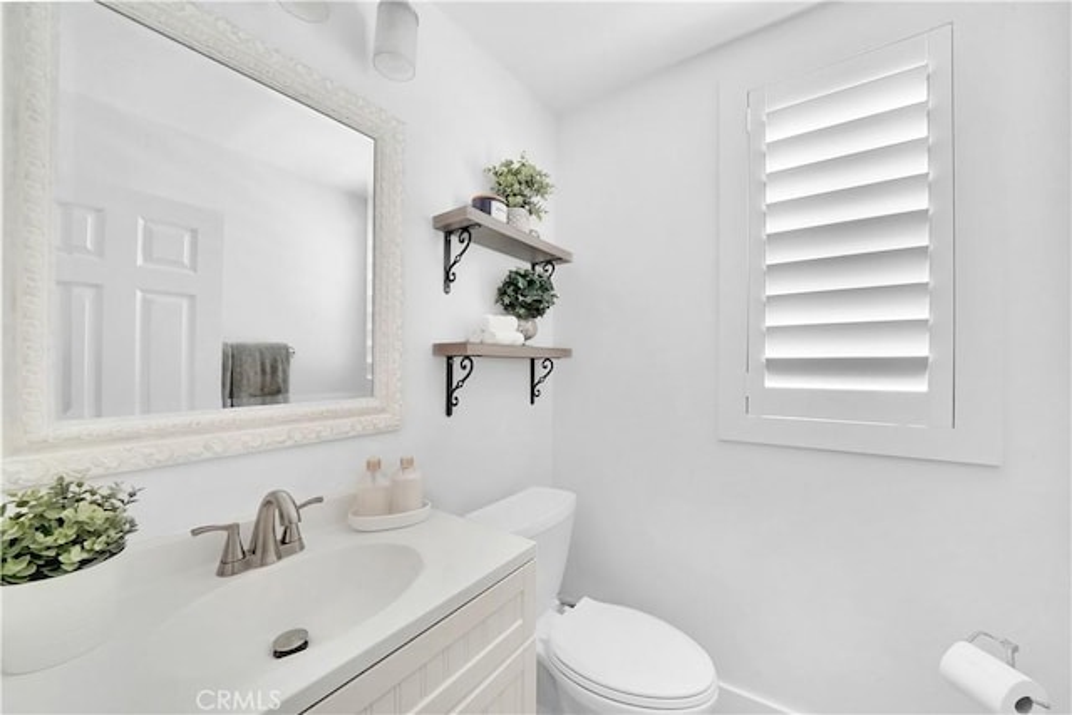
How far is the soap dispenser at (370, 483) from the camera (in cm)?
101.7
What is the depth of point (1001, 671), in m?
1.013
